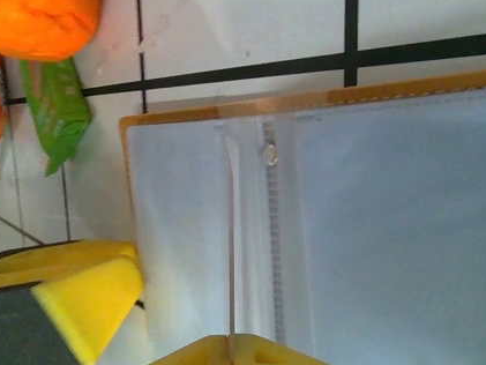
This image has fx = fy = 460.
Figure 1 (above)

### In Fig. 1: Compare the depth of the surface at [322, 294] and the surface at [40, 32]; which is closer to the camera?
The surface at [322, 294].

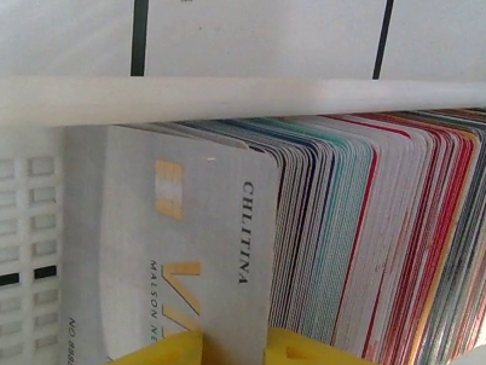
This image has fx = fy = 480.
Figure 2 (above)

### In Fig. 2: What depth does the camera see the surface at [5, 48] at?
10.6 cm.

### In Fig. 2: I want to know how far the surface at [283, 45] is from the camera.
15.4 cm.

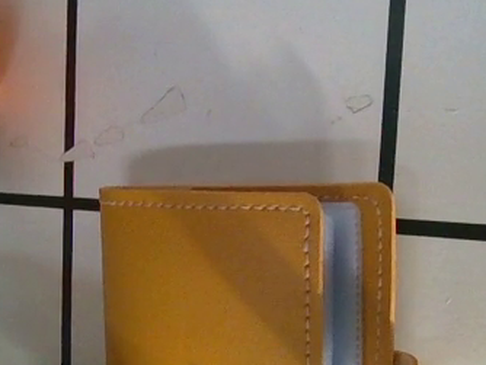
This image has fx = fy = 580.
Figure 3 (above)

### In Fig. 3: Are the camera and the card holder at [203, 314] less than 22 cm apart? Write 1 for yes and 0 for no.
1

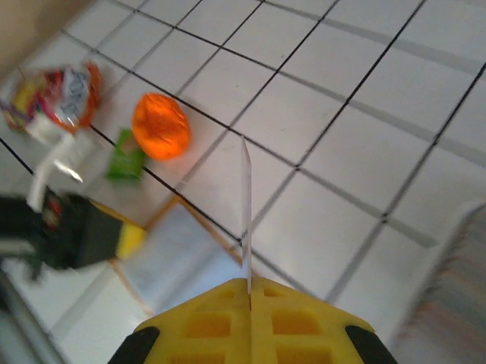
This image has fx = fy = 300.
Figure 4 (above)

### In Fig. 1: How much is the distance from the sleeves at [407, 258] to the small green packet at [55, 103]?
18.2 cm.

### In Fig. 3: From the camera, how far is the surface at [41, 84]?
19.0 cm.

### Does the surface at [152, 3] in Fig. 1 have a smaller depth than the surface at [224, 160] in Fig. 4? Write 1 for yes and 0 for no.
1

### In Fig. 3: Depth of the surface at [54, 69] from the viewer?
18.7 cm.

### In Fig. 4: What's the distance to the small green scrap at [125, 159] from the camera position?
36.2 cm.

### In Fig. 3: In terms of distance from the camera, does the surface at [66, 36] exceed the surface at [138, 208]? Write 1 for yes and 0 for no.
1

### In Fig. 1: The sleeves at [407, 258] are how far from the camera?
9.9 cm.

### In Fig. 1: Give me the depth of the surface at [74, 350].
15.0 cm.

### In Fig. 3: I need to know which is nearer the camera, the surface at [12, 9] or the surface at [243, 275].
The surface at [243, 275].

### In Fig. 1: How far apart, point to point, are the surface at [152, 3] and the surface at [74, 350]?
12.9 cm.

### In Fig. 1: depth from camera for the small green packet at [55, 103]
21.8 cm.

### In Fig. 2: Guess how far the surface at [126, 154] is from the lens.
9.4 cm.

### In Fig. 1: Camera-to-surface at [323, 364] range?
7.6 cm.

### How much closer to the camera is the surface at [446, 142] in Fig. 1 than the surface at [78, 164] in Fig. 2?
2.0 cm.

